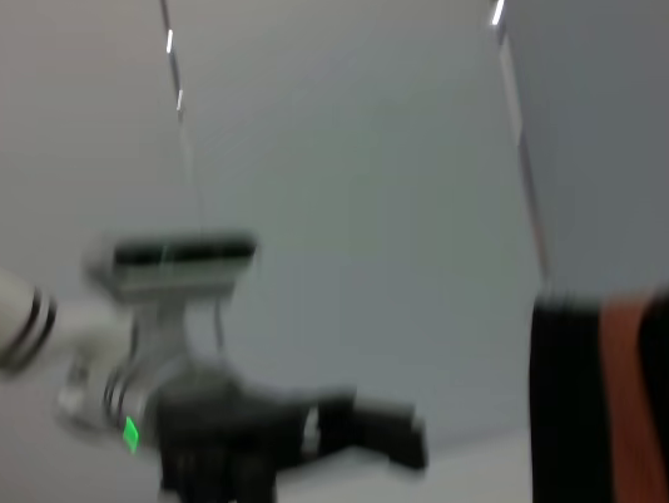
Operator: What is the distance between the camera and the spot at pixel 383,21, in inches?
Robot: around 35.7 in
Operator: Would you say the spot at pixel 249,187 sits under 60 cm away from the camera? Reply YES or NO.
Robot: NO
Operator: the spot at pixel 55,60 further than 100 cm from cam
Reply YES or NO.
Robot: NO
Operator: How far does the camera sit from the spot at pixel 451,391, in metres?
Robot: around 0.906 m
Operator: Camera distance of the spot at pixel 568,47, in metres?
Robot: around 0.839 m
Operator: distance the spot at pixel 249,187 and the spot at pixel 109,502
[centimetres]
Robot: around 36.0 cm
